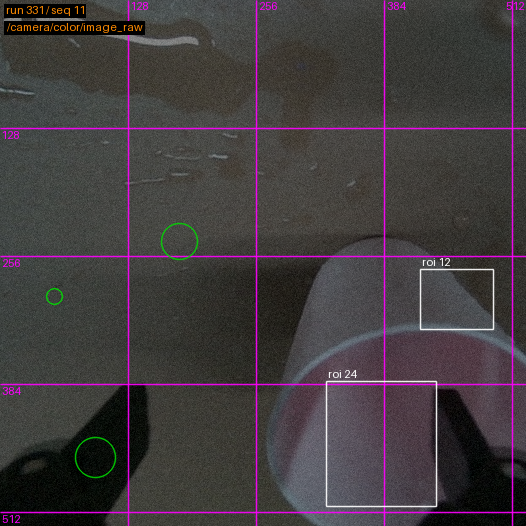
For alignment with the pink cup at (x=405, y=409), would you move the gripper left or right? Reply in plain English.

right

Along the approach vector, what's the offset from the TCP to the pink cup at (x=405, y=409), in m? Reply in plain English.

0.021 m in the pointing direction.

